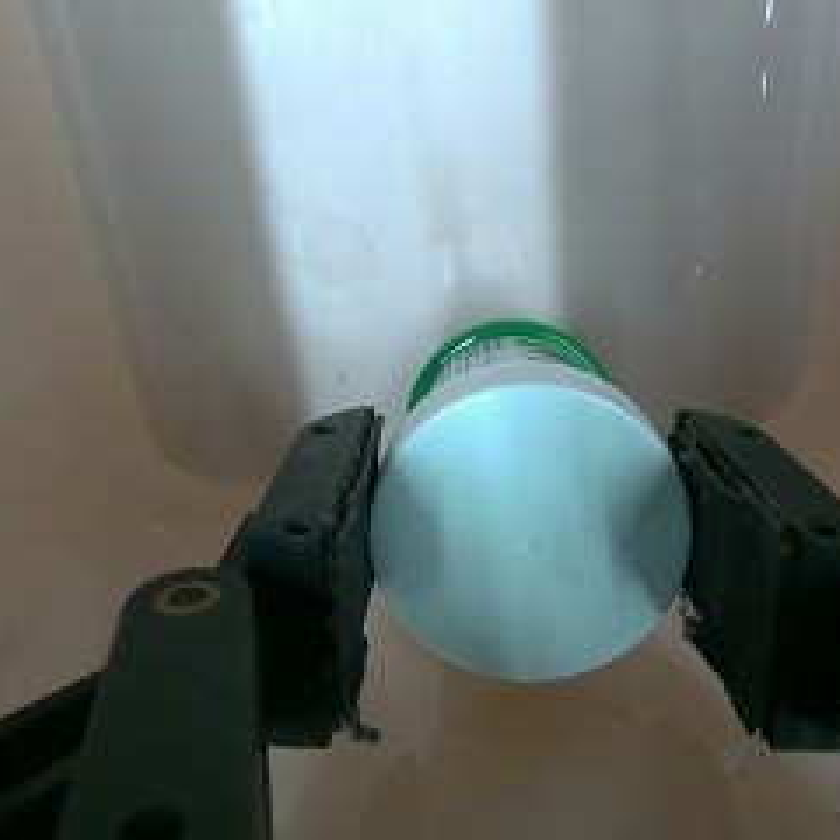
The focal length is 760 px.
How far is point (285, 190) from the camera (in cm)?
14.6
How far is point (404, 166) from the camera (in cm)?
14.5
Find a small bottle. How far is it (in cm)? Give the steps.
Pixel: (530, 547)
Opposite edges: (387, 468), (687, 550)
Size in the image = √((687 - 387)² + (550 - 468)²) = 311 px
Physical size ≈ 3.3 cm
Depth = focal length · physical size / size in the image = 760 · 3.3 / 311 = 8.1 cm
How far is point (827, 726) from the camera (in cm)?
7.2
